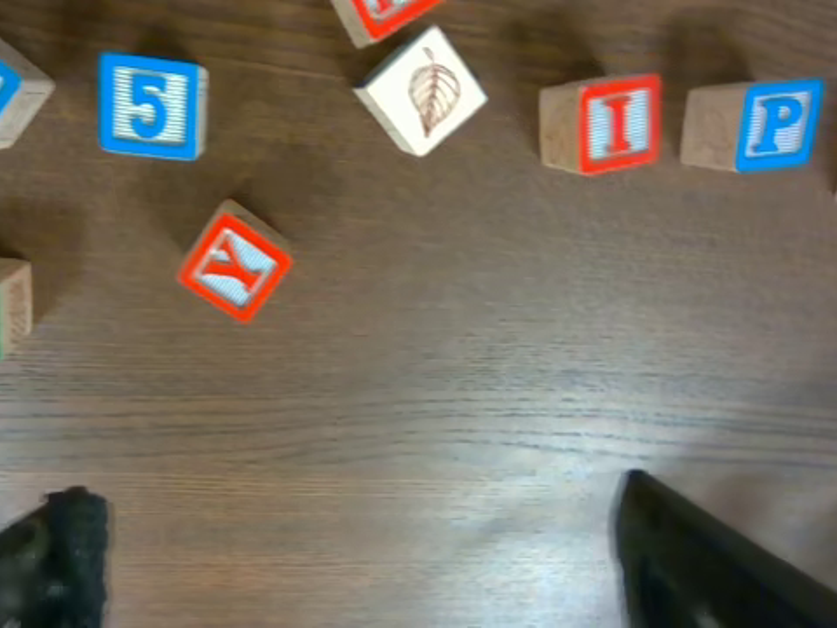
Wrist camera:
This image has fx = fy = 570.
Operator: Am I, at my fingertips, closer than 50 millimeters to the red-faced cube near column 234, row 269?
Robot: No.
